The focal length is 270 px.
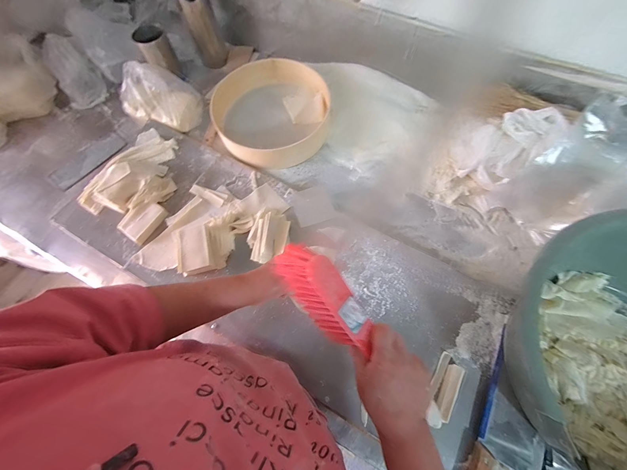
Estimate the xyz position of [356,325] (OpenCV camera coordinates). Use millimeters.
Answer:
(52, 109, 325)

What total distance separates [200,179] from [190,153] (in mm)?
90

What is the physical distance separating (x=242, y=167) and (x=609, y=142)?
0.764 metres

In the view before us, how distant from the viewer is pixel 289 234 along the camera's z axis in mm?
591

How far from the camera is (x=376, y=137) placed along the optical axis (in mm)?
704

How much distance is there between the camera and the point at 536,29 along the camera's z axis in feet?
1.677

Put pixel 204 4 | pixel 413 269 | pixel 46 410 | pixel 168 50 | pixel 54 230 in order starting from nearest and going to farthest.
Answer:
pixel 46 410, pixel 413 269, pixel 54 230, pixel 204 4, pixel 168 50

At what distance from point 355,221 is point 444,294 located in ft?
0.769

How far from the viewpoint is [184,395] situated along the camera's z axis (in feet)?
0.740

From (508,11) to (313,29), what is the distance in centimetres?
44.3

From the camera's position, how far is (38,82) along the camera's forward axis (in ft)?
2.445

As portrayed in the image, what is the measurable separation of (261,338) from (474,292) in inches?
17.21

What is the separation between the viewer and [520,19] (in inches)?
20.20

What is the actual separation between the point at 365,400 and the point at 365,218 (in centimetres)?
37.9

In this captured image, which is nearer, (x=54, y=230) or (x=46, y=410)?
(x=46, y=410)

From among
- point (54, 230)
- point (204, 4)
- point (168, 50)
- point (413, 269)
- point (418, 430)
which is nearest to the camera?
point (418, 430)

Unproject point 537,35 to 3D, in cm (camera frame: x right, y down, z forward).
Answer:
(43.1, -38.4, 51.6)

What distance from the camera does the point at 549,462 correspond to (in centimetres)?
45.3

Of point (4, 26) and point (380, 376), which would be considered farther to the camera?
point (4, 26)

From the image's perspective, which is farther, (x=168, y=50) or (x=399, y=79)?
(x=168, y=50)

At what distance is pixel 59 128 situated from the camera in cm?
75.0

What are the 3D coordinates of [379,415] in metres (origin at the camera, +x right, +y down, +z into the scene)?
(0.074, 0.204, 0.303)

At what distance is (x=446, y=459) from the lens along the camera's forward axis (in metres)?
0.459
